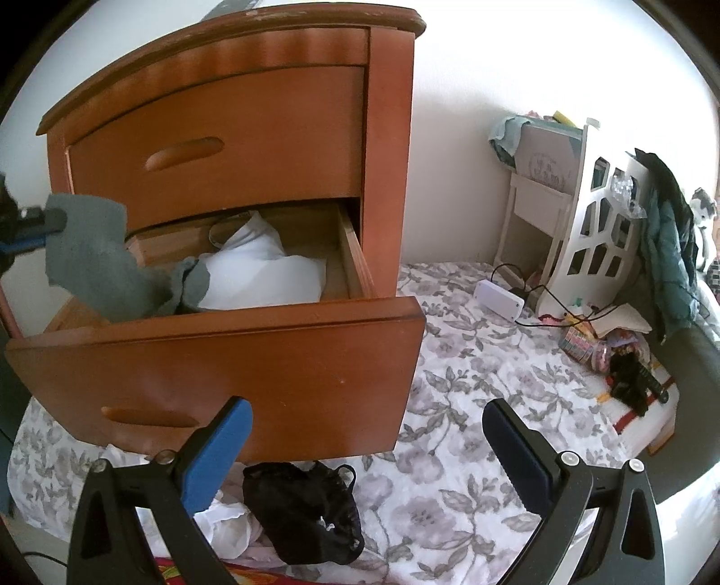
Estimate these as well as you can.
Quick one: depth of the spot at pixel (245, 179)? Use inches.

I'd estimate 9.3 inches.

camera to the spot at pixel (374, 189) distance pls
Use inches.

It's roughly 10.3 inches from the lens.

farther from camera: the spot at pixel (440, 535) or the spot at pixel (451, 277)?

The spot at pixel (451, 277) lies farther out.

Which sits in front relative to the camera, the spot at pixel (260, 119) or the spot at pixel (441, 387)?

That's the spot at pixel (260, 119).

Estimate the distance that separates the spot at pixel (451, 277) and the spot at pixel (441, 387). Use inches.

13.6 inches

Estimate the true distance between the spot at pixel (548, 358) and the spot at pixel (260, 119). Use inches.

23.2 inches

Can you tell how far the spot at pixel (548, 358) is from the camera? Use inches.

The spot at pixel (548, 358) sits about 17.7 inches away.

